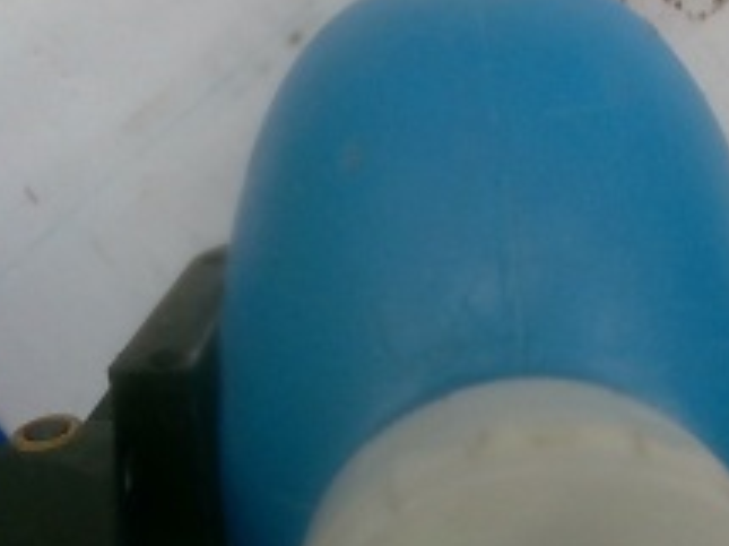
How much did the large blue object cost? I can't tell what the blue object cost from the photo.
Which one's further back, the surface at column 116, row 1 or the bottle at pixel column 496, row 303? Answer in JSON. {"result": "surface at column 116, row 1"}
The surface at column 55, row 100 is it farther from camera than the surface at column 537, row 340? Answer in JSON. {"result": true}
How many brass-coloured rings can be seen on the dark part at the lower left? There is one brass-coloured ring.
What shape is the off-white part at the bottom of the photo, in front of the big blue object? Round, like a cap
